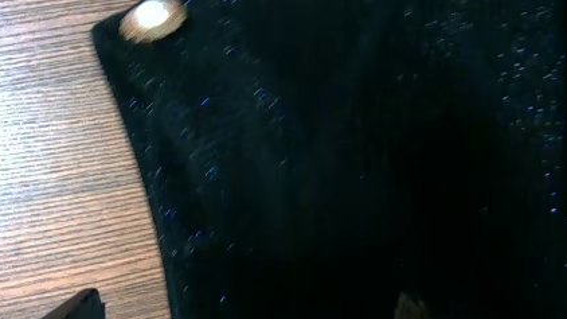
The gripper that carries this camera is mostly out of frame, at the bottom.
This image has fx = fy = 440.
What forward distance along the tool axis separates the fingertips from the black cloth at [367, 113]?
0.146 metres
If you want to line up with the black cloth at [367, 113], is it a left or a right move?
right
